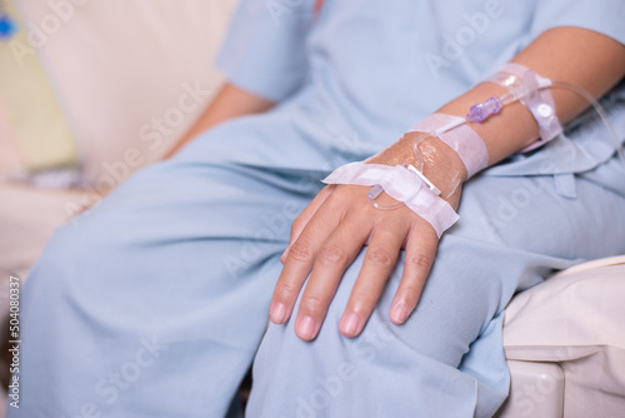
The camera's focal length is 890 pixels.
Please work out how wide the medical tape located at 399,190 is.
2.3 centimetres.

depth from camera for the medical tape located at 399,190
61.8 centimetres.

